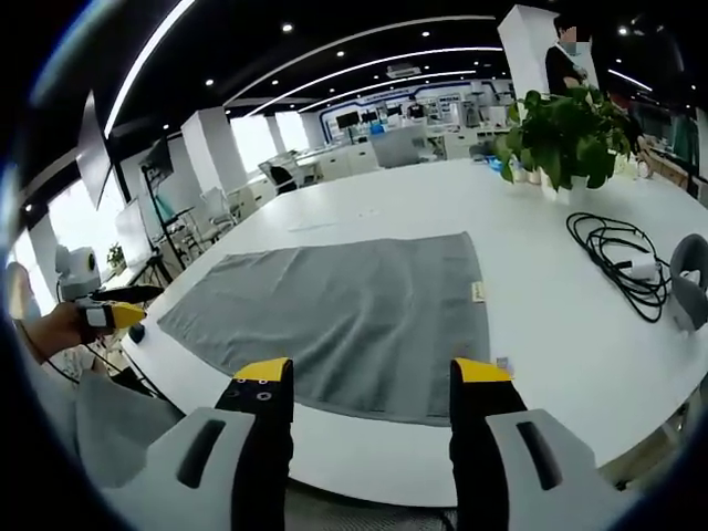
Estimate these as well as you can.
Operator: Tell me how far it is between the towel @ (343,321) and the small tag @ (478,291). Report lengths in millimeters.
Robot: 192 millimeters
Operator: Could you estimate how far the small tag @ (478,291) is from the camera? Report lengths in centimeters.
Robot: 29.5 centimeters
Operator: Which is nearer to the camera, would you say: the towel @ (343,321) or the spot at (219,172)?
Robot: The towel @ (343,321)
